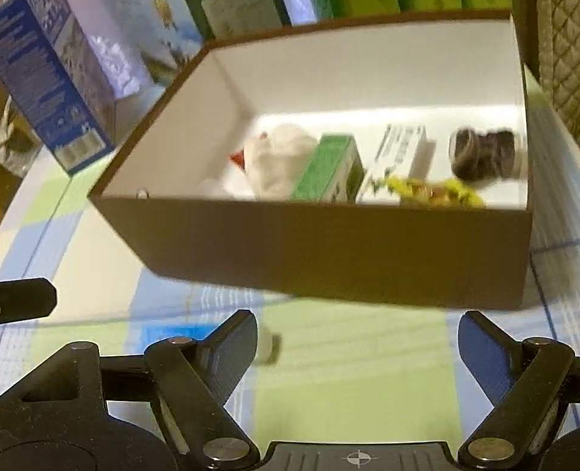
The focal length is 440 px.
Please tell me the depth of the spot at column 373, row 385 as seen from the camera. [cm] ~30.3 centimeters.
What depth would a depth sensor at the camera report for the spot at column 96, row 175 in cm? ~62.1 centimeters.
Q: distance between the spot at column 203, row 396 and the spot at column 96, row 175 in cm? ~62.0 centimeters.
